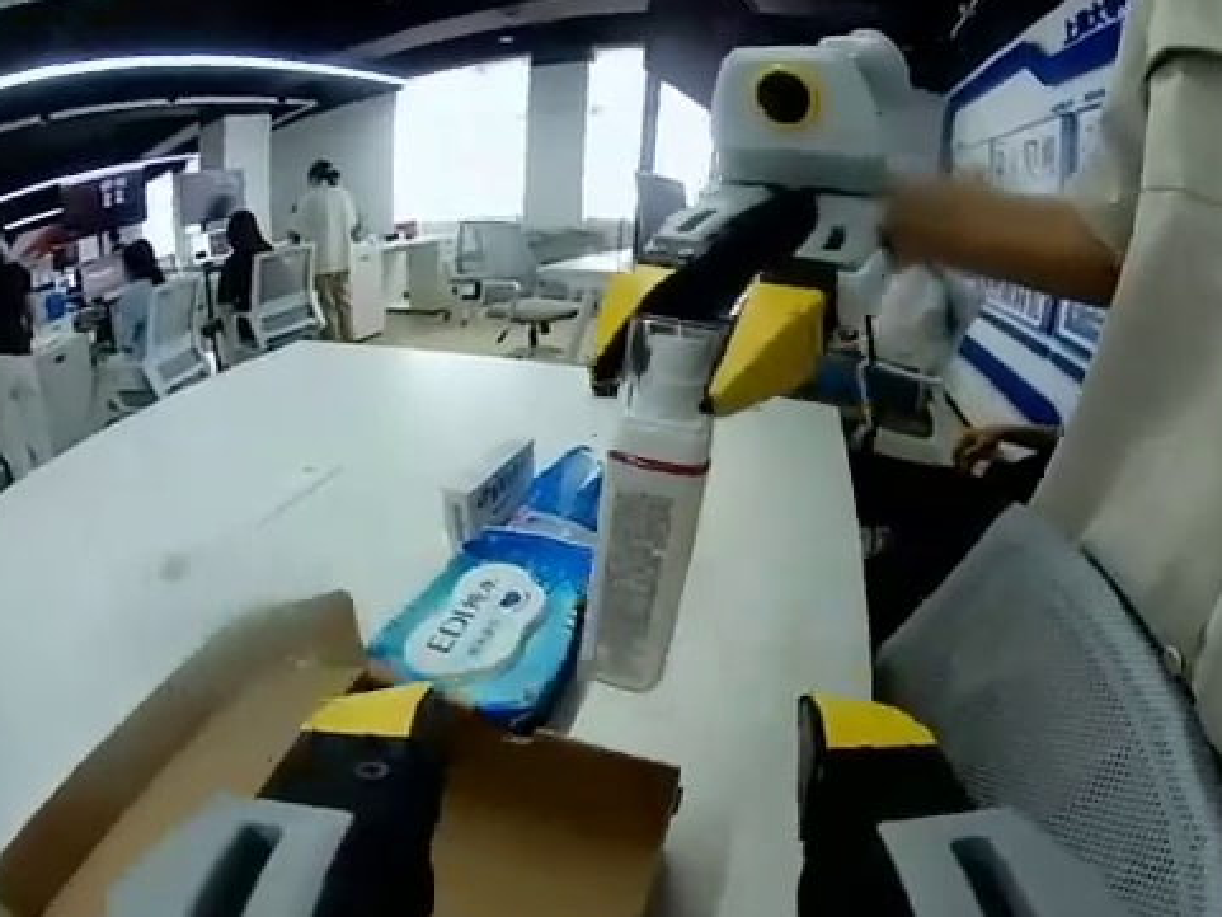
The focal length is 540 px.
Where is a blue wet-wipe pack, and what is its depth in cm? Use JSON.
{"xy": [491, 631], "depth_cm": 31.2}
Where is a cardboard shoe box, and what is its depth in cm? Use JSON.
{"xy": [550, 839], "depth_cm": 22.2}
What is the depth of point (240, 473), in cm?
54.0
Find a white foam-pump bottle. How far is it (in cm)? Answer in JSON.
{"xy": [656, 473], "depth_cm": 14.7}
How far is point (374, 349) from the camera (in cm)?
101.7
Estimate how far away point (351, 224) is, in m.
2.944
